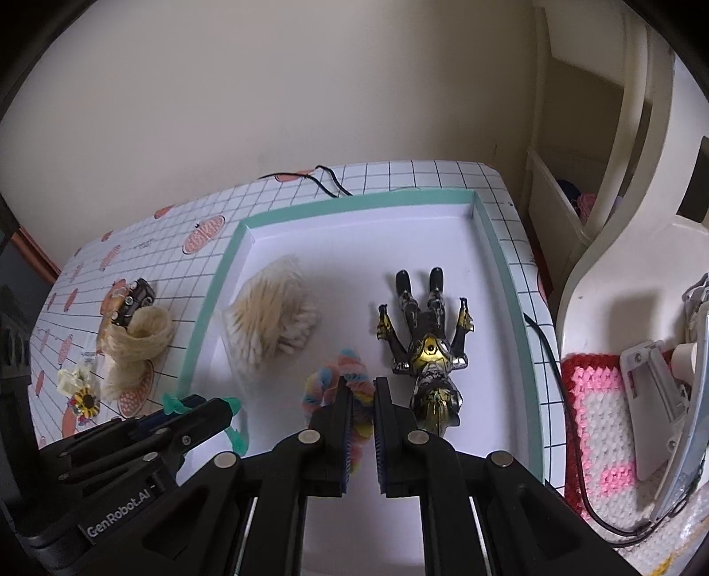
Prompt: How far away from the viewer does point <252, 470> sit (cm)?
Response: The depth is 6.7 centimetres.

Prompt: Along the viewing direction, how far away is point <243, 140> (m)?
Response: The camera is 0.367 metres from point <243, 140>.

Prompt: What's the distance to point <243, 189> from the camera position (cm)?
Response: Depth: 35.1 centimetres.

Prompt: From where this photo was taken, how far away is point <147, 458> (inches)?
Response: It's 2.7 inches away.

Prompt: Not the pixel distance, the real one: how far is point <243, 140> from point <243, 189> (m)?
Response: ~0.116 metres

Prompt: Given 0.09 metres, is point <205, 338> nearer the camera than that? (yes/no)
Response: No.

